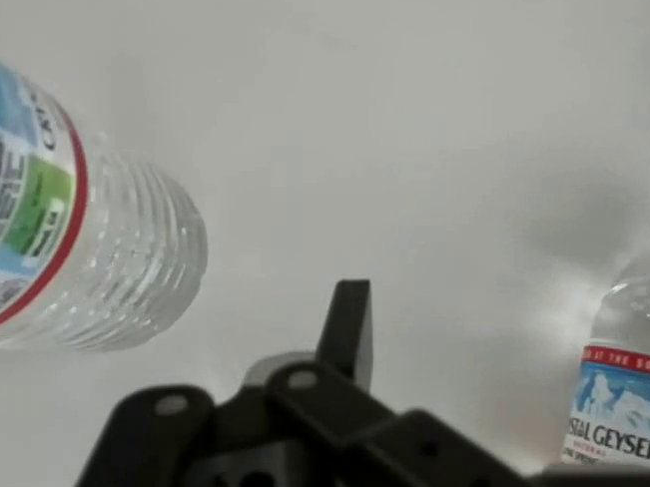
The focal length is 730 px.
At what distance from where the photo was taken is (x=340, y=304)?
0.473ft

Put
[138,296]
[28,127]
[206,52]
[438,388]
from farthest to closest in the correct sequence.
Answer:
[206,52] > [438,388] > [138,296] > [28,127]

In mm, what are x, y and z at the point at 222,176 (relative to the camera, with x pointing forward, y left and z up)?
(275, 37, 25)

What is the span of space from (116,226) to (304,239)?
0.084 m

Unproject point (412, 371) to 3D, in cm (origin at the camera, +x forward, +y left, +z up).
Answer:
(25.4, -3.1, -4.5)

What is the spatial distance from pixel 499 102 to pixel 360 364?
0.162 meters

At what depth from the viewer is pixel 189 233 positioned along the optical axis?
254 mm

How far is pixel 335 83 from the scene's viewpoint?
27.4cm

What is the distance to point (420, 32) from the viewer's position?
0.273m

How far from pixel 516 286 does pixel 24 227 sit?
0.525ft

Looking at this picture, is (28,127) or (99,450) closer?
(99,450)

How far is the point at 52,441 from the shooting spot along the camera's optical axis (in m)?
0.269

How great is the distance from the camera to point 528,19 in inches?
10.54

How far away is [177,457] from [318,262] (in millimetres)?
167

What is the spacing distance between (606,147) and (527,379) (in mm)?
89

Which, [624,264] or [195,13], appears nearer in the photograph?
[624,264]

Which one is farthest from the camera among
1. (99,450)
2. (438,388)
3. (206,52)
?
(206,52)

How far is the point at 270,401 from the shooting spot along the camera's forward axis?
0.375 ft

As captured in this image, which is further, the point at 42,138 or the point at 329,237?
the point at 329,237

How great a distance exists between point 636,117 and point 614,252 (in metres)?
0.052

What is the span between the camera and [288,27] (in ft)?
0.919

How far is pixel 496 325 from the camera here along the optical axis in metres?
0.251

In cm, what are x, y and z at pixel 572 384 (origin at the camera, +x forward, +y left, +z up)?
(24.4, -8.5, -4.9)
